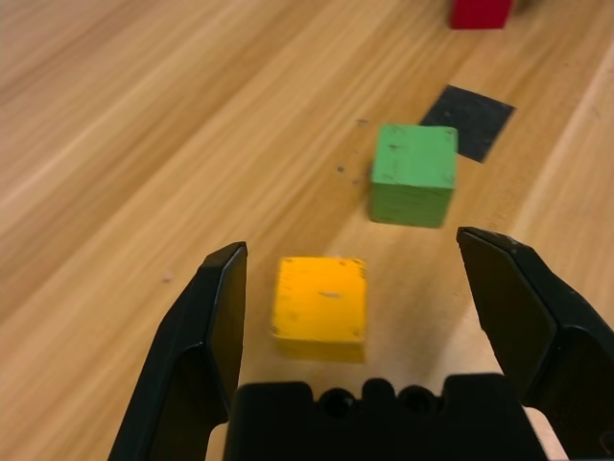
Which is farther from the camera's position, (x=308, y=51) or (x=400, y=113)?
(x=308, y=51)

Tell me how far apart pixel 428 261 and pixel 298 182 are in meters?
0.092

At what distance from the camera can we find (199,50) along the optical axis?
0.323 meters

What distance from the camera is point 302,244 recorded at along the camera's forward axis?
8.62 inches

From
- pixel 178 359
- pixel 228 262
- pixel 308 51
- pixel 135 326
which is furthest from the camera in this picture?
pixel 308 51

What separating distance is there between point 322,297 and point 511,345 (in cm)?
8.4

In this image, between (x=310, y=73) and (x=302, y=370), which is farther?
(x=310, y=73)

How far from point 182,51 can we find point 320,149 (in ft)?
0.567

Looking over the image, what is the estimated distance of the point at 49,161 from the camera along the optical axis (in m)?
0.282

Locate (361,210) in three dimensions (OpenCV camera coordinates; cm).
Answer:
(3.2, -1.3, 22.3)

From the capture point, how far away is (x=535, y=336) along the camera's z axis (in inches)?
3.15

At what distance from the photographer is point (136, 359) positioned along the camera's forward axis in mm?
200

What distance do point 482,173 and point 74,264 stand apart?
0.837 ft

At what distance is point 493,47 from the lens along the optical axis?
27.0cm

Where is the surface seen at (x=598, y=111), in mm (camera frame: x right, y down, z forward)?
(178, -74, 231)

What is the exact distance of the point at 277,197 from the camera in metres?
0.237

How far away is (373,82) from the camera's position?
0.272m

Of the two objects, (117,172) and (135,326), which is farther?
(117,172)

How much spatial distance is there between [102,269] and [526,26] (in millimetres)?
337

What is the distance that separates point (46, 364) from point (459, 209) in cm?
24.4

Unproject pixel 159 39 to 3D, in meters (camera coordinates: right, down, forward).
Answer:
(-0.133, -0.174, 0.339)

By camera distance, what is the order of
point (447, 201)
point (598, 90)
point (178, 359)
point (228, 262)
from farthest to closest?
point (598, 90)
point (447, 201)
point (228, 262)
point (178, 359)

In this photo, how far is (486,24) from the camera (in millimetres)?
277
